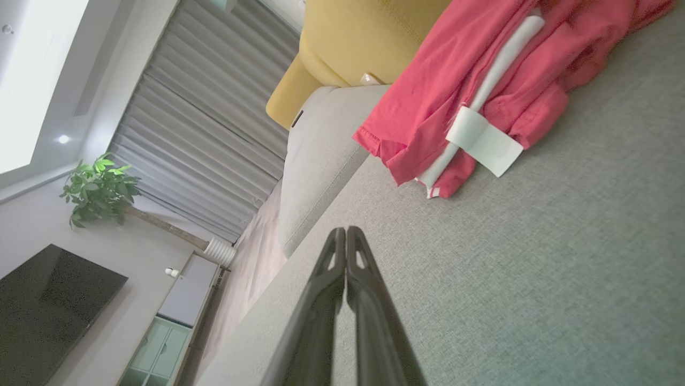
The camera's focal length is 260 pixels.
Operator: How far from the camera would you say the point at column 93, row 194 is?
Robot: Approximately 277.8 cm.
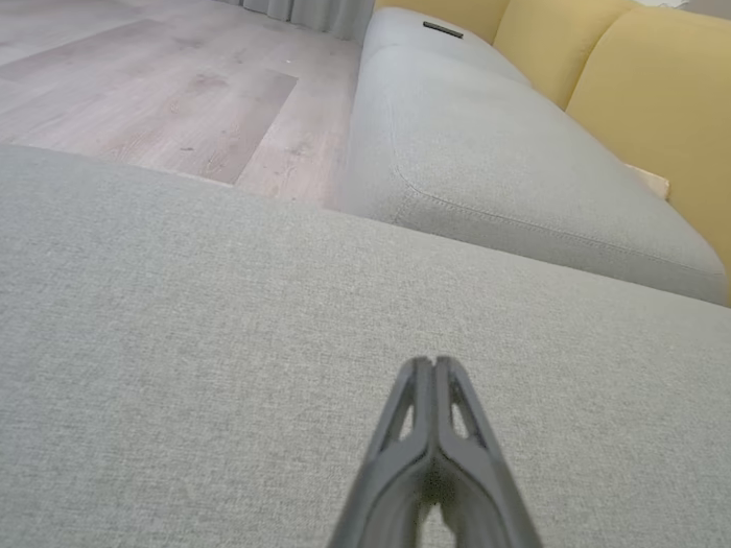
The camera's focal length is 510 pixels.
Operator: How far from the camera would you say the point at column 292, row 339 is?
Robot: Approximately 27.0 cm.
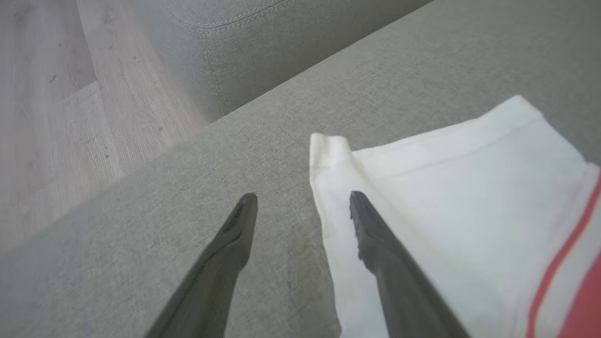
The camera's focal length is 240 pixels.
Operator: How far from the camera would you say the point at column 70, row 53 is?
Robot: Approximately 86.1 cm.
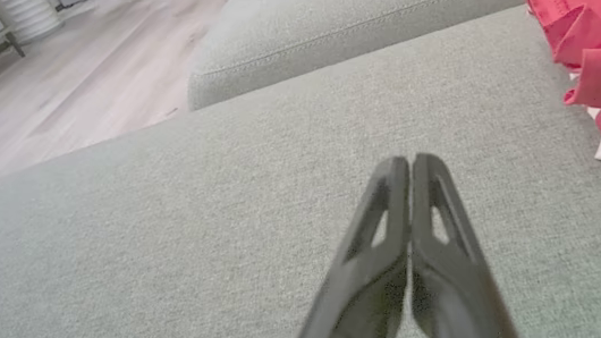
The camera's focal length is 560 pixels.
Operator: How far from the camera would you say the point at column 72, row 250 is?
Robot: Approximately 35.0 cm.
